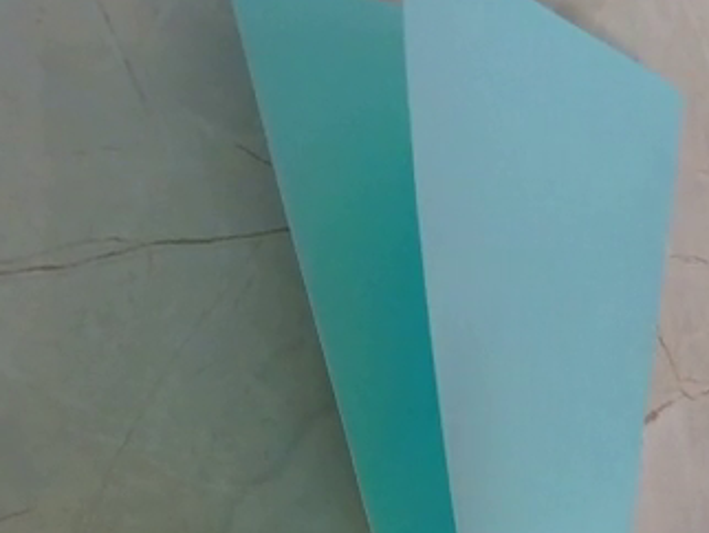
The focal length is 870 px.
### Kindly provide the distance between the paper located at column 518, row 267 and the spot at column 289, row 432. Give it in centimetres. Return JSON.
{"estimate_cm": 4.6}

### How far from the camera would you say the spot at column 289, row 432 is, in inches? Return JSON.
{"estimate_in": 4.6}

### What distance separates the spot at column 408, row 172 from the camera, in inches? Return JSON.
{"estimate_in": 4.9}

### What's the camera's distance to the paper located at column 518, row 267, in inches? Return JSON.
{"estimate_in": 5.4}

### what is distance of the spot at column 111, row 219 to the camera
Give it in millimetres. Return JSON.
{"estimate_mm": 103}

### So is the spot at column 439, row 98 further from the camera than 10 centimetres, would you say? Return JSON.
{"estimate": true}

